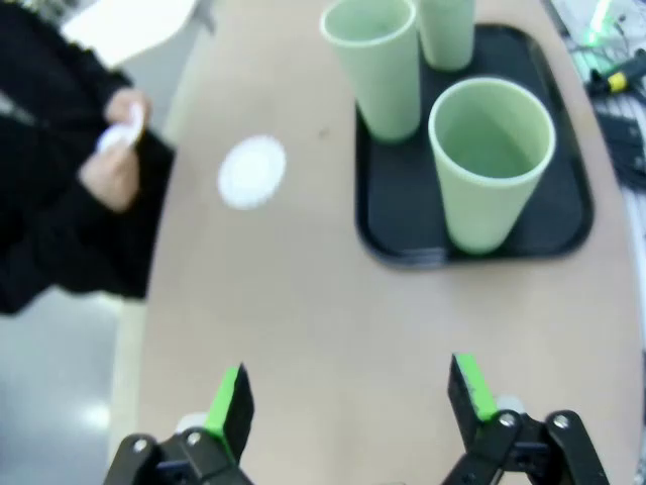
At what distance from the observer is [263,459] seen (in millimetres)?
347

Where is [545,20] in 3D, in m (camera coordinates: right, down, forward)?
(0.337, -0.344, 0.405)

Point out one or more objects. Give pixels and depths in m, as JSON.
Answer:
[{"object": "coaster", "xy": [250, 172], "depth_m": 0.471}]

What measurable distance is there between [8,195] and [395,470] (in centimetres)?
62.7

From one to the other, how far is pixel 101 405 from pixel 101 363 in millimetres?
215

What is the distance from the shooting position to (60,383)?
1.53 m

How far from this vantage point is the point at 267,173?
462 mm

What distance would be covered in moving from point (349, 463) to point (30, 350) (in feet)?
7.23

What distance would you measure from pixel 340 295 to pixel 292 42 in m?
0.42

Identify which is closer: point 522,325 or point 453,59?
point 522,325

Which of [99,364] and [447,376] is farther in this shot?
[99,364]

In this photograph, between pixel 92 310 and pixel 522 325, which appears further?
pixel 92 310

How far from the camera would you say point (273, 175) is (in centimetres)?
45.8

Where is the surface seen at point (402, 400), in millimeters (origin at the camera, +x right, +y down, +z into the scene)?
(77, 146, 329)

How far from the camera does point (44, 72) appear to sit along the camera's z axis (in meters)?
0.47

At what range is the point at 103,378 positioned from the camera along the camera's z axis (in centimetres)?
150.9

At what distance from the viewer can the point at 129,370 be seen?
5.011ft

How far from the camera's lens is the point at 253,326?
0.40 m
